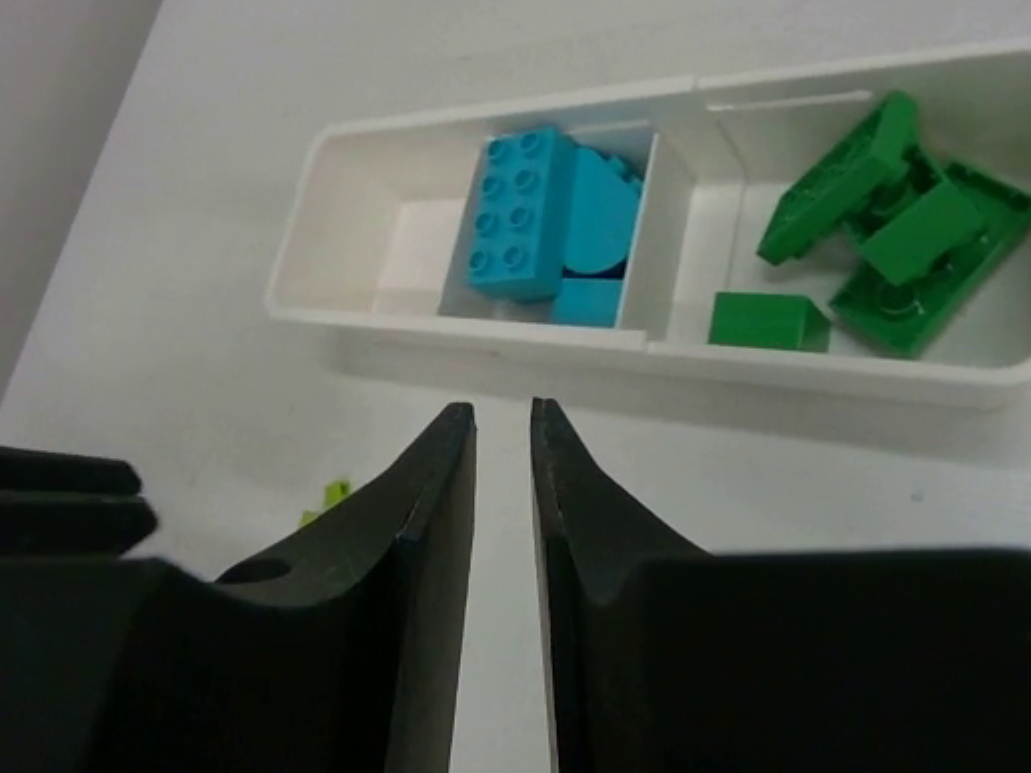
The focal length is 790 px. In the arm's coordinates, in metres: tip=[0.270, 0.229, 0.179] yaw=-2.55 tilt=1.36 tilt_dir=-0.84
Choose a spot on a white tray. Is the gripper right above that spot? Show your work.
White tray: pixel (373, 255)
Where the gripper would land: (773, 538)
Gap right in the image ≈ -0.180 m
Gap up in the image ≈ 0.158 m
Image right, in the arm's axes = (cos(yaw), sin(yaw)) = (cos(-2.55), sin(-2.55)) = (-0.830, -0.558)
Image up, in the arm's axes = (-sin(yaw), cos(yaw)) = (0.558, -0.830)
Move = gap right × image right + gap up × image up = -0.180 × (-0.830, -0.558) + 0.158 × (0.558, -0.830) = (0.238, -0.031) m
New position = tip + move = (0.270, 0.229) + (0.238, -0.031) = (0.508, 0.198) m
Distance to move = √(0.238² + (-0.031)²) = 0.240 m
Lined up (within 0.02 m)? 0.240 ≥ 0.02, so no
